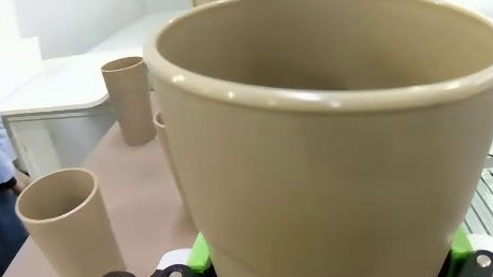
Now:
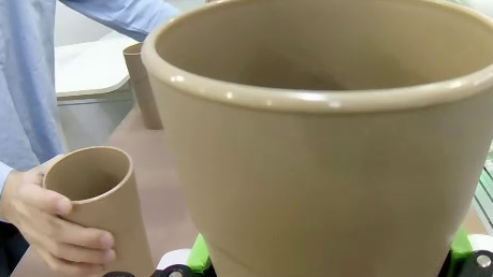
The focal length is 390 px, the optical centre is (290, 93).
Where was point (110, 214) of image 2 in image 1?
[76, 238]
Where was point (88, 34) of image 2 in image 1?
[76, 46]
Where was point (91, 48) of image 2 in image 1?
[77, 61]
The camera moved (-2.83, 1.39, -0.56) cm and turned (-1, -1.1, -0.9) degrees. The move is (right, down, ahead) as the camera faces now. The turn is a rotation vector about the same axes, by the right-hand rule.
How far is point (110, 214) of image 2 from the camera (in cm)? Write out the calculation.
In image 1: (76, 238)
Lens distortion: too large to triangulate
Estimated depth ≈ 29.7 cm
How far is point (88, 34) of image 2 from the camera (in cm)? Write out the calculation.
In image 1: (76, 46)
Lens distortion: too large to triangulate
Estimated depth ≈ 218.2 cm
